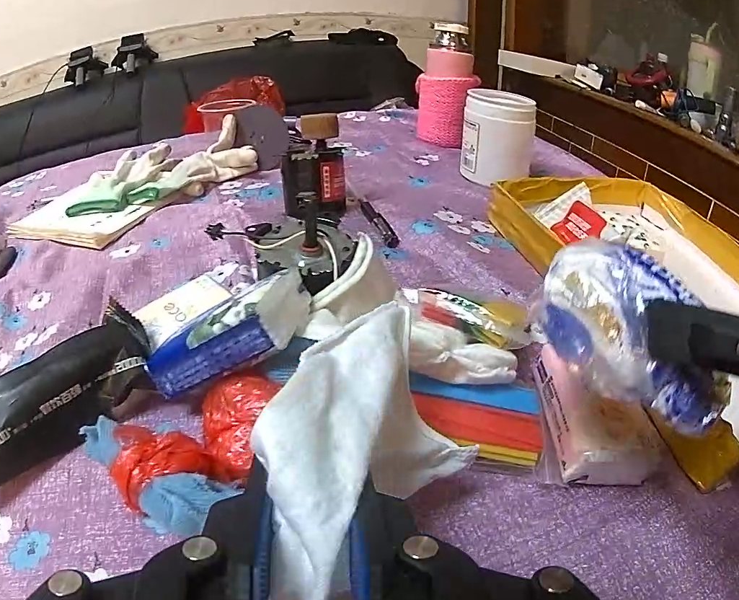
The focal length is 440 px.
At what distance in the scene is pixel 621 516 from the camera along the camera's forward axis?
0.17m

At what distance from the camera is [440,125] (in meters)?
0.59

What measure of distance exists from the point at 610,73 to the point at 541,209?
100.7 cm

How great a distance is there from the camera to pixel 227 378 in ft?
0.61

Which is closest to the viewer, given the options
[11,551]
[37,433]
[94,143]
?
[11,551]

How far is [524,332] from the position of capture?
0.21 meters

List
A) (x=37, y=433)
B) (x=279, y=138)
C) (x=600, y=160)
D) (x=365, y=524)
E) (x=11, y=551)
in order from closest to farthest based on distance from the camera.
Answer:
1. (x=365, y=524)
2. (x=11, y=551)
3. (x=37, y=433)
4. (x=279, y=138)
5. (x=600, y=160)

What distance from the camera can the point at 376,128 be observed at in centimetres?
66.1

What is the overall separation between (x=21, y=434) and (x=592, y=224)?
0.40 m

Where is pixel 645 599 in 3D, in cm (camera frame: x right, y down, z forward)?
(12.9, 12.4, 13.4)

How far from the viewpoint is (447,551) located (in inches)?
2.92

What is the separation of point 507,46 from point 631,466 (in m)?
1.56

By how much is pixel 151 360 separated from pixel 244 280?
122 millimetres

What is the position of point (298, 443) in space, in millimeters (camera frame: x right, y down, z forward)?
(-15, 32, 94)

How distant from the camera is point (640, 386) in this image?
5.05 inches

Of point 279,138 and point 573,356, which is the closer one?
point 573,356

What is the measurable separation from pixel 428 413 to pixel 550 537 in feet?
0.27

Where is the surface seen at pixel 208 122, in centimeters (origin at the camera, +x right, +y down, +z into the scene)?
(-19.7, -23.2, 51.0)

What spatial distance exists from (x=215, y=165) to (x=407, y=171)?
0.731 ft

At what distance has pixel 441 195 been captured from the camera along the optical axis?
0.45 metres

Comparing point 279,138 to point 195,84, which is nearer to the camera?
point 279,138

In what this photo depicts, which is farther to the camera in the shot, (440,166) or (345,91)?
(345,91)

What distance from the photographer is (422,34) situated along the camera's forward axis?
5.484 feet
